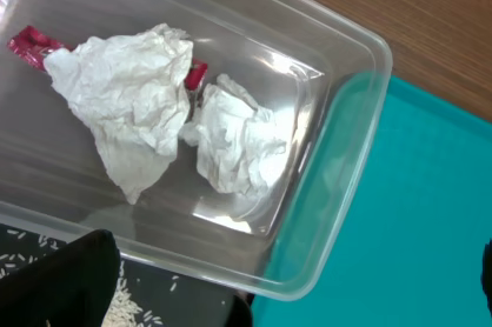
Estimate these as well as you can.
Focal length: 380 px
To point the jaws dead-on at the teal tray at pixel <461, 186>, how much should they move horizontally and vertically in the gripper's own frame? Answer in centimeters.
right: 16.8 cm; down: 17.1 cm
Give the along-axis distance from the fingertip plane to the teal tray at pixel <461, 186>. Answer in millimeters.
around 256 mm
